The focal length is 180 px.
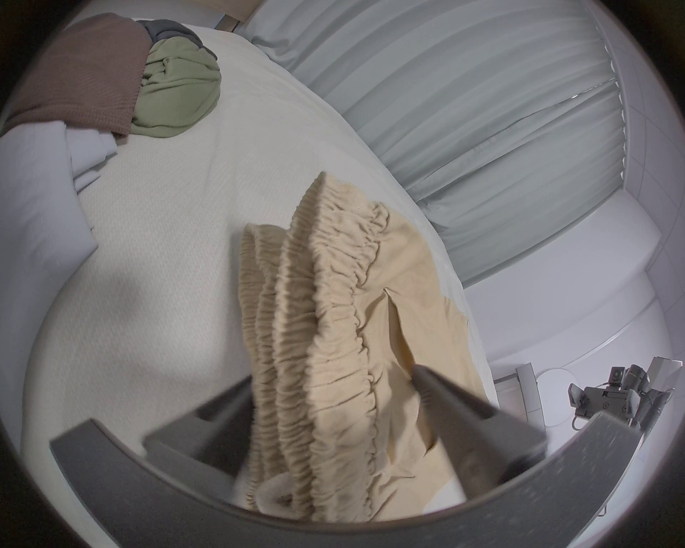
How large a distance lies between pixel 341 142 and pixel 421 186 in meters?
0.909

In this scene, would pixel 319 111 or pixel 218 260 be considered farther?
pixel 319 111

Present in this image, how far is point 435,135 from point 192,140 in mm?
1232

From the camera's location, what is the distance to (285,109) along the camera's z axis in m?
0.247

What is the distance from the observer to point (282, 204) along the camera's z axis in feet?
0.456

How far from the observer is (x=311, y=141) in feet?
0.820

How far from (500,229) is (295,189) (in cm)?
182.4

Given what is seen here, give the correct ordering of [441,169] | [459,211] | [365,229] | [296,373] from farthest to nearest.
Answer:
[459,211], [441,169], [365,229], [296,373]

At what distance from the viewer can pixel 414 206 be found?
93.1 centimetres

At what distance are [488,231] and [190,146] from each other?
1.839m

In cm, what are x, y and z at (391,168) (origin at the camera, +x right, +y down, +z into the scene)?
(31.0, -67.3, 105.3)

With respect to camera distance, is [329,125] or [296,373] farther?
[329,125]

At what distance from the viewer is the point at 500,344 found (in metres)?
1.383

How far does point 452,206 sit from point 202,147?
4.842ft

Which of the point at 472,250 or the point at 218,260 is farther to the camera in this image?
the point at 472,250

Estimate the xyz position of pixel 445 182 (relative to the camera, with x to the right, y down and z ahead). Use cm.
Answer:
(67.2, -60.2, 103.9)

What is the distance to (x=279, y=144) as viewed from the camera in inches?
7.04

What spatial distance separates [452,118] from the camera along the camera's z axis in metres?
0.755

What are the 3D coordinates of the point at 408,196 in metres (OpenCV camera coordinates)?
(0.391, -0.462, 1.011)

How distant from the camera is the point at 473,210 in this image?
1.182 metres

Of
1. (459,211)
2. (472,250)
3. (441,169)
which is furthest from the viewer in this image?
(472,250)

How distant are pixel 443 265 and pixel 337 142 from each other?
1.973 feet

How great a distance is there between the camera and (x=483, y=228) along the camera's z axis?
50.78 inches
